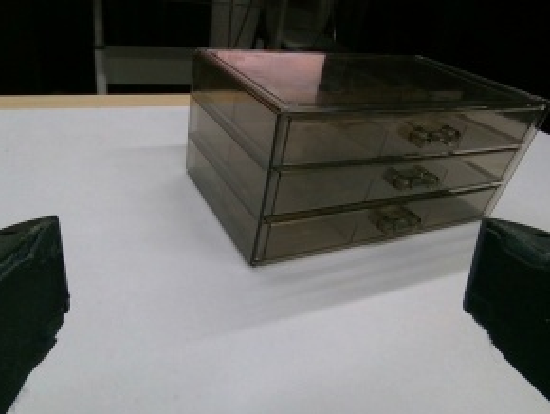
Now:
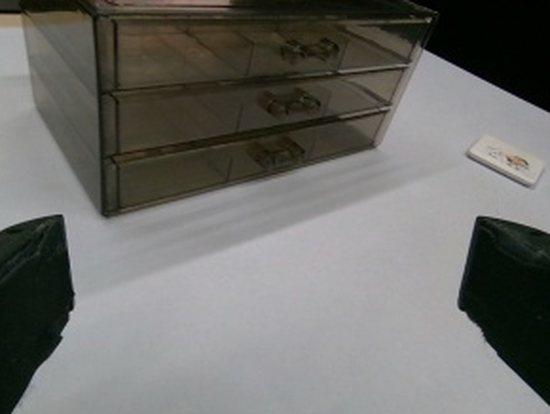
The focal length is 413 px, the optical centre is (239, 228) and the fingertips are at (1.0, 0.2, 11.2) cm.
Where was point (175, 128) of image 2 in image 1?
[317, 196]
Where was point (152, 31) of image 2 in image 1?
[313, 123]
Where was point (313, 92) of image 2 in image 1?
[432, 169]
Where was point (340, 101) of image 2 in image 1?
[455, 177]
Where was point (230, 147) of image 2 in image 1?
[356, 213]
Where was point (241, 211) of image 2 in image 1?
[365, 269]
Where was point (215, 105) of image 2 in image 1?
[350, 179]
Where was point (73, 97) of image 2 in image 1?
[231, 168]
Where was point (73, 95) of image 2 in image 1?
[231, 166]
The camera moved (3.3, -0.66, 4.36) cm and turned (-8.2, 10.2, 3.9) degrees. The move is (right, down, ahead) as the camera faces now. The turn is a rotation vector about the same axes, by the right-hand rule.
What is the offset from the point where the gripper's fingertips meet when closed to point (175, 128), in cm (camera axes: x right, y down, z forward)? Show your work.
In image 1: (317, 196)
Lens distortion: small
Without the rotation = (317, 196) rotated by (8.2, -10.2, -3.9) degrees = (239, 134)
Parallax in x = 239 - 175 = 64 px
Pixels from centre = 239 - 239 = 0 px
Depth = (focal length · move right - pixels from centre · move ahead) / parallax = (413 · 3.3 - 0 · 4.36) / 64 = (1362.9 - 0) / 64 = 1362.9 / 64 = 21.3 cm
Right of the camera = (x - centre x) · depth / focal length = (175 - 239) · 21.3 / 413 = -3.3 cm
Down from the camera = (y - centre y) · depth / focal length = (128 - 228) · 21.3 / 413 = -5.2 cm
From the fingertips = (right, down, depth) - fingertips = (-3.3, -5.2, 21.3) - (1.0, 0.2, 11.2) = (-4.3, -5.4, 10.1) cm
Would the fingertips close on that exact spot? no
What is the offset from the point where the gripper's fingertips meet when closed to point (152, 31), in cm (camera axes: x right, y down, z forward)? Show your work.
In image 1: (313, 123)
Lens distortion: small
Without the rotation = (313, 123) rotated by (8.2, -10.2, -3.9) degrees = (231, 57)
Parallax in x = 231 - 152 = 79 px
Pixels from centre = 231 - 239 = -8 px
Depth = (focal length · move right - pixels from centre · move ahead) / parallax = (413 · 3.3 - (-8) · 4.36) / 79 = (1362.9 - (-34.88)) / 79 = 1397.78 / 79 = 17.7 cm
Right of the camera = (x - centre x) · depth / focal length = (152 - 239) · 17.7 / 413 = -3.7 cm
Down from the camera = (y - centre y) · depth / focal length = (31 - 228) · 17.7 / 413 = -8.4 cm
From the fingertips = (right, down, depth) - fingertips = (-3.7, -8.4, 17.7) - (1.0, 0.2, 11.2) = (-4.7, -8.6, 6.5) cm
Would the fingertips close on that exact spot? no
